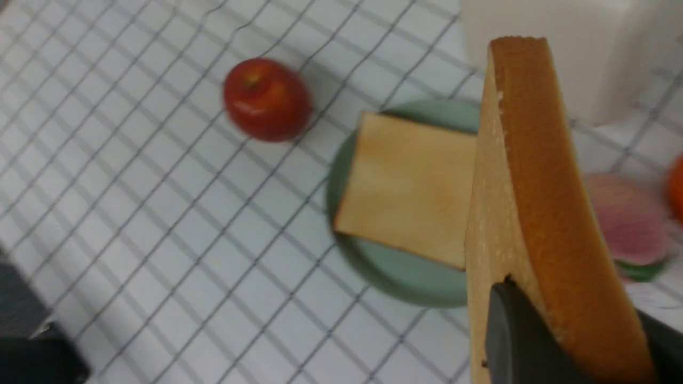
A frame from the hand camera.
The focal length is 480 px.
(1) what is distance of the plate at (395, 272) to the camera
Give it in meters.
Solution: 0.397 meters
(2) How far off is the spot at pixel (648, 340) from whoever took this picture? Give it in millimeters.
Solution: 79 millimeters
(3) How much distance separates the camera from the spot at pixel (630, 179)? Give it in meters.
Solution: 0.343 meters
